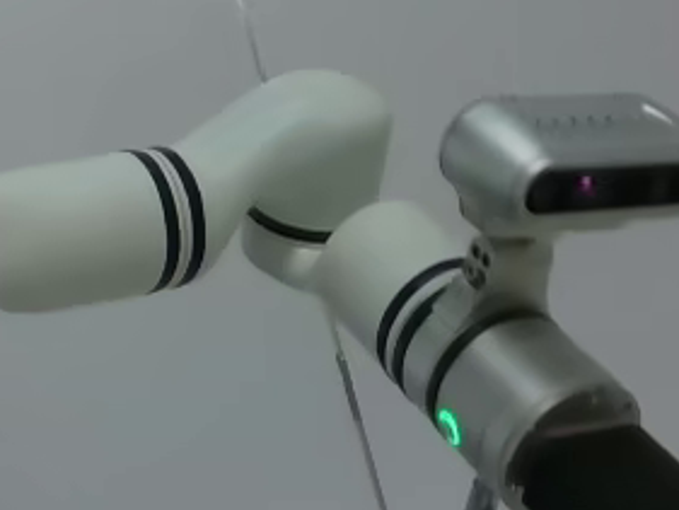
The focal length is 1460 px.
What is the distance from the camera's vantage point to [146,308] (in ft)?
3.018

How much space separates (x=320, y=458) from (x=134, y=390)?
0.413 feet

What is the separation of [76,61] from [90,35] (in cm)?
1.9

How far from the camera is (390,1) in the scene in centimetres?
93.7

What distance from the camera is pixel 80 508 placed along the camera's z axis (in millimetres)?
912

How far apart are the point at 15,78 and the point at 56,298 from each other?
386 millimetres

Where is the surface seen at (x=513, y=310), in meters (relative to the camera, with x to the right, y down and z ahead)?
(0.066, 0.021, 0.559)

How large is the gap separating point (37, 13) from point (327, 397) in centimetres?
30.5

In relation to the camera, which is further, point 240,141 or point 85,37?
point 85,37

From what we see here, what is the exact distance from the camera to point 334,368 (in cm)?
93.8

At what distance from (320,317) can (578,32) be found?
24.9 cm

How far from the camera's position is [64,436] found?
912mm

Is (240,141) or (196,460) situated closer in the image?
(240,141)

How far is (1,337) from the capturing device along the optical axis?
0.906 metres

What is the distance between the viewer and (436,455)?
3.103ft

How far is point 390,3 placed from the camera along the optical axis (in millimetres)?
937

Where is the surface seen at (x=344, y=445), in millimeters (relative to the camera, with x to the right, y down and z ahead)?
(3, 122, 938)

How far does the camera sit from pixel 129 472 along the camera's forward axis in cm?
91.8

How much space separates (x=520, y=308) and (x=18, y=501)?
0.457m

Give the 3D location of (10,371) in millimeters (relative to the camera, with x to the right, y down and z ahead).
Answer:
(-204, 72, 907)
